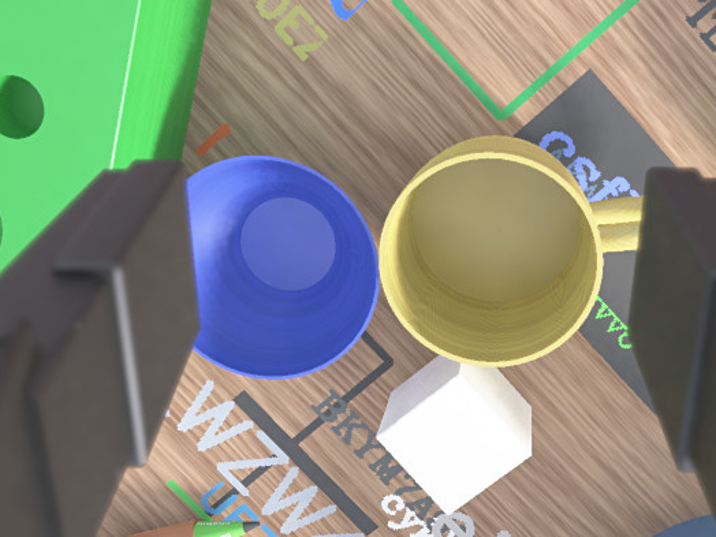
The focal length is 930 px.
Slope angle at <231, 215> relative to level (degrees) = 50
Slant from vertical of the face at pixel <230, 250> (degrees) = 40
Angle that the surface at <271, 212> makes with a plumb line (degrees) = 90
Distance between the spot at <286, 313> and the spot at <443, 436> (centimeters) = 8.2
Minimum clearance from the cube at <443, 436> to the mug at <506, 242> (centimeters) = 1.4
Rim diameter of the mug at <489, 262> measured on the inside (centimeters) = 7.3
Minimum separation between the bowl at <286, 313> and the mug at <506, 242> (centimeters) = 0.4
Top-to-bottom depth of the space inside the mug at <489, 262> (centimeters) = 5.5
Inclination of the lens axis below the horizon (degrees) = 70
